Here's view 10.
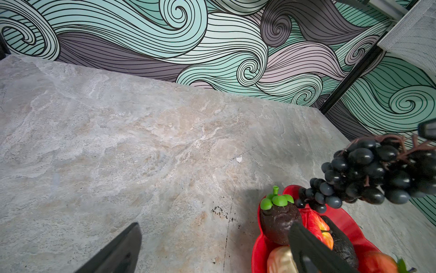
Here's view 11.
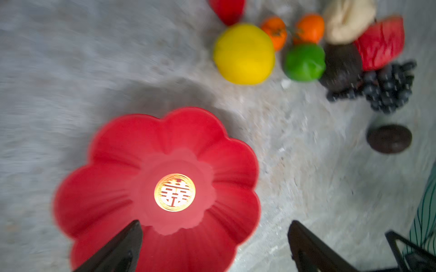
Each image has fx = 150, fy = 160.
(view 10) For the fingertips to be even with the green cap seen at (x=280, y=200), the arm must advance 0.103 metres.
